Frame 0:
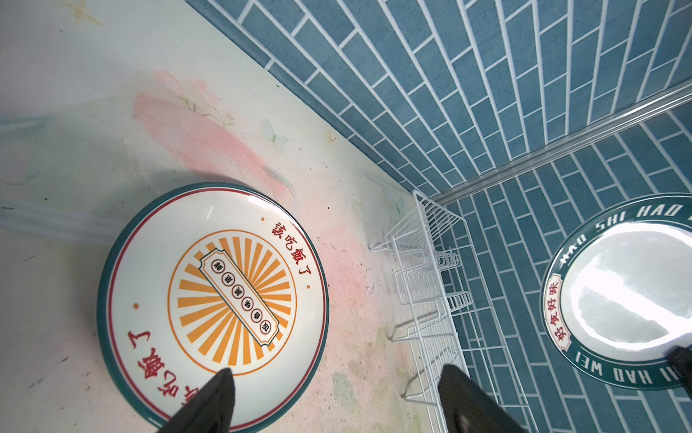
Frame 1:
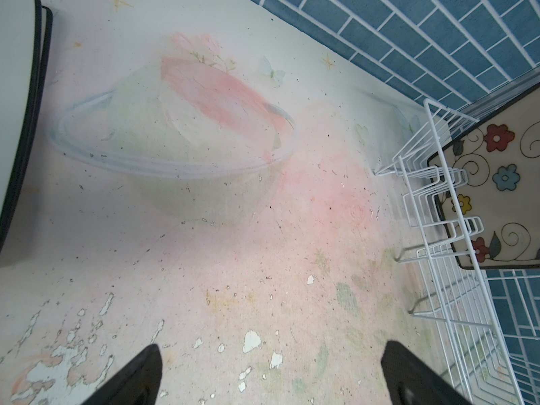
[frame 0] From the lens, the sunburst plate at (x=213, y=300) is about 213 millimetres away.
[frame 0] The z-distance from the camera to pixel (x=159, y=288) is 185 millimetres.
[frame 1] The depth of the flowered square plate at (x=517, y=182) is 337 millimetres.
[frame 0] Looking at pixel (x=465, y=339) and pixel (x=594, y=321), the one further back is pixel (x=465, y=339).
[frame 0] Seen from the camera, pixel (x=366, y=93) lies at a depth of 461 millimetres.
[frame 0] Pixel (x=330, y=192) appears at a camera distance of 406 millimetres.
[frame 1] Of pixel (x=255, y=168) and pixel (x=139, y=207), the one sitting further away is pixel (x=255, y=168).
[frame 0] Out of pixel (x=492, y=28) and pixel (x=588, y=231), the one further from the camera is pixel (x=492, y=28).
